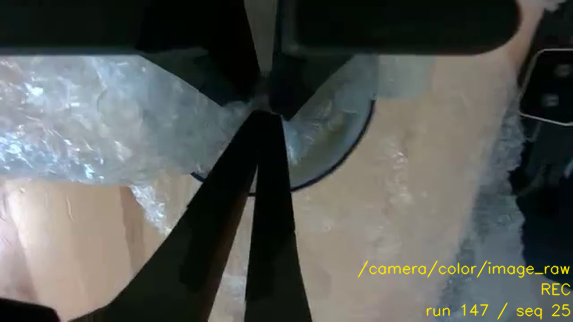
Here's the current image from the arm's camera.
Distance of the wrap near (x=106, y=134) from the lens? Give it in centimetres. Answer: 11.3
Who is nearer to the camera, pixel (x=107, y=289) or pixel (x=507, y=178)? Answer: pixel (x=507, y=178)
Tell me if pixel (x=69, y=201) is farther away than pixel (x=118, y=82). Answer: Yes
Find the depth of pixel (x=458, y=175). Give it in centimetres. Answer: 19.9
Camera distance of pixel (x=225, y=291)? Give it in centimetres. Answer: 22.1
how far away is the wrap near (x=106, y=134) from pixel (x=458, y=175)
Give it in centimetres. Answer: 20.9
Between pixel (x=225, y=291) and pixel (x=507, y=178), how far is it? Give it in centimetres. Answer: 21.9
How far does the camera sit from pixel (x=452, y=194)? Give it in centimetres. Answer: 20.3
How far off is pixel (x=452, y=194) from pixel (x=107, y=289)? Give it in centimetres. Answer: 27.5
